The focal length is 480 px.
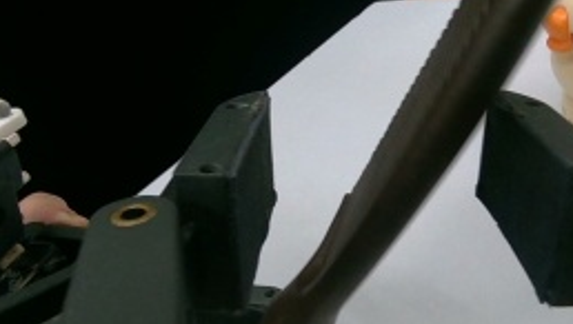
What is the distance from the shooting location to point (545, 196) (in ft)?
0.26

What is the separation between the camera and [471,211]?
0.888 feet

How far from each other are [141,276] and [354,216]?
0.05 meters

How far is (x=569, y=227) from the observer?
0.07 meters

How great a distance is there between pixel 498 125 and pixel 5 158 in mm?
165

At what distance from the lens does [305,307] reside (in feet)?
0.39

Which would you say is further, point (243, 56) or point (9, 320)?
point (243, 56)

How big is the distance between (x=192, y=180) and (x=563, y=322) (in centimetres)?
19.2

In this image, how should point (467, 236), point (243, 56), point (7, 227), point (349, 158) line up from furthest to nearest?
point (243, 56), point (349, 158), point (467, 236), point (7, 227)

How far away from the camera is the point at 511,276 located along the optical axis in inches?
8.99

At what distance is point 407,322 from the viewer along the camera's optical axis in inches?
9.48

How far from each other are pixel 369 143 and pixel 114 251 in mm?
320

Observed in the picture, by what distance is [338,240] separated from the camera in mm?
105

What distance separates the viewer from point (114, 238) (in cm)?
7.0

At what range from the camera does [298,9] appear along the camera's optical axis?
4.315 ft

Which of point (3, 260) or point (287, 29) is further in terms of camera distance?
point (287, 29)

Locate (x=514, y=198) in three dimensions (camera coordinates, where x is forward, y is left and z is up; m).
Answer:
(0.091, -0.045, -0.007)

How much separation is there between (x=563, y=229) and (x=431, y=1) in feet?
1.61

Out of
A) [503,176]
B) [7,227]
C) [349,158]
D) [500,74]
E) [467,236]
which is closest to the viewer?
[500,74]

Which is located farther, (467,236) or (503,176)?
(467,236)

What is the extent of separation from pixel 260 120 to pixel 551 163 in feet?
0.18

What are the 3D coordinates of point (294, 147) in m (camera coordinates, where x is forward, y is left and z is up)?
(0.428, -0.008, 0.013)

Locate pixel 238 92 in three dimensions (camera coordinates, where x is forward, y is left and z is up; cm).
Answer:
(130.3, 12.2, 18.8)
